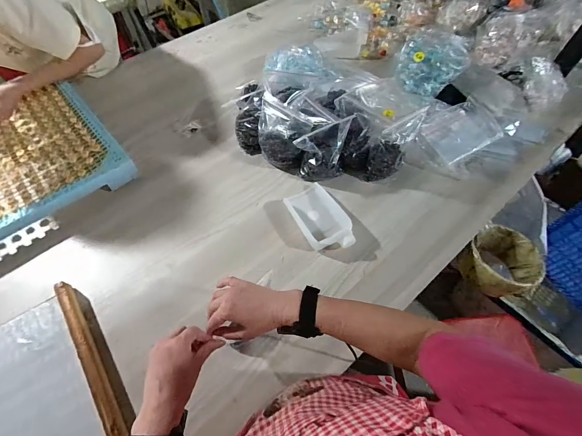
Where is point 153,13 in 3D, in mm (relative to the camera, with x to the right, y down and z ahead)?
(-920, -1372, 2152)

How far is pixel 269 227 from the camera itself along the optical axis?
2.605 feet

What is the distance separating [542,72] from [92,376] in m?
1.26

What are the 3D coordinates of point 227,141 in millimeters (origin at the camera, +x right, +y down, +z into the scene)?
(-182, -221, 923)

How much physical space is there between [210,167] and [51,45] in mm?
459

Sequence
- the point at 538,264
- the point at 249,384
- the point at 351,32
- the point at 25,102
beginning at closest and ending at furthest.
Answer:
the point at 249,384, the point at 538,264, the point at 25,102, the point at 351,32

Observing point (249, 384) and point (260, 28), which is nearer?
point (249, 384)

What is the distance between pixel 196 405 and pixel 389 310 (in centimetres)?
43.0

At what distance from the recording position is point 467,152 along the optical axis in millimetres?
862

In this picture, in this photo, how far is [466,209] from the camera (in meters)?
0.79

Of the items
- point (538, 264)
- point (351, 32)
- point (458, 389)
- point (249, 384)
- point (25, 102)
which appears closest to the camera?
point (458, 389)

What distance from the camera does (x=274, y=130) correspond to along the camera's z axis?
824mm

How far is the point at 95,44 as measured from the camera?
0.85 meters

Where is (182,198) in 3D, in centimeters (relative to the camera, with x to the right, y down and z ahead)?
(-28.0, -5.0, 83.1)

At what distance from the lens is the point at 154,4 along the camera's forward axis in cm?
217.3

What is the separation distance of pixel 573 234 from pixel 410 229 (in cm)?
75.8

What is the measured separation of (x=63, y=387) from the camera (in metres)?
0.61

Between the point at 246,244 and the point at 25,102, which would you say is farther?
the point at 25,102

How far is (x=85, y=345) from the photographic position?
24.20 inches

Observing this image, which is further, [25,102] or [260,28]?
[260,28]

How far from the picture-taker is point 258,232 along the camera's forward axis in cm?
78.5

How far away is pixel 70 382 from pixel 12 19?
2.523 ft

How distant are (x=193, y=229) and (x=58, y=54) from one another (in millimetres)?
540
